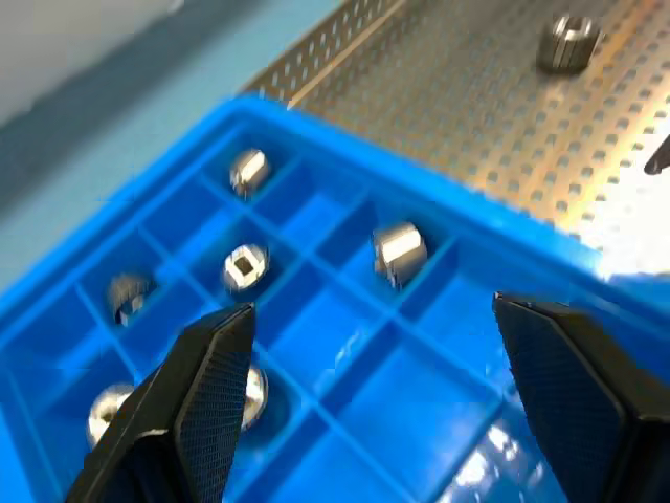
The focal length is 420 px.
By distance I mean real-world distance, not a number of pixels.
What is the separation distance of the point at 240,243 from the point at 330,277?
0.225 feet

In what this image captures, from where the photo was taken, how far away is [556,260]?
0.16 m

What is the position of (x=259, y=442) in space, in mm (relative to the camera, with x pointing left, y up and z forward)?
(37, -91, 201)

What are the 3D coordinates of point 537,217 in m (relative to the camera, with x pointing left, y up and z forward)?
(-0.116, 0.022, 0.236)

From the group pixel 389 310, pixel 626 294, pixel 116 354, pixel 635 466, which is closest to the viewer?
pixel 635 466

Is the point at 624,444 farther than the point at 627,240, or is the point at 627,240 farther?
the point at 627,240

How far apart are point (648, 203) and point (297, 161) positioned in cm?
20.1

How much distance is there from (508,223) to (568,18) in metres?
0.22

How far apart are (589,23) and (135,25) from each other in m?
0.49

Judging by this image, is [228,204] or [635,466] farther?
[228,204]

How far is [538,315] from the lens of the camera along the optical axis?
0.08 m

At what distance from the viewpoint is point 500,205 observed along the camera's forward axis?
177 mm

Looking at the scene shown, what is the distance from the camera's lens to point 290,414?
20.3 centimetres

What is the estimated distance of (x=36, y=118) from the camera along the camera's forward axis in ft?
1.46

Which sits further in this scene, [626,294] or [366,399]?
[366,399]

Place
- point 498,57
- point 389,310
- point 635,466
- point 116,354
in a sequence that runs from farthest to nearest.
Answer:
point 498,57 → point 116,354 → point 389,310 → point 635,466

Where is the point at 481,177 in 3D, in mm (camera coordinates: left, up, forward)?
(-92, 50, 260)

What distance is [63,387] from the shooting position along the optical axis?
0.21 metres

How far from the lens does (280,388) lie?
207 mm

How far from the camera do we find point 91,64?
47.9cm

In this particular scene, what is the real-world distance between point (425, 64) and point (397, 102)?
4.7 cm

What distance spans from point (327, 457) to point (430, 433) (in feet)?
0.16

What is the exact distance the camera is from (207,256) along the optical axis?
0.784ft
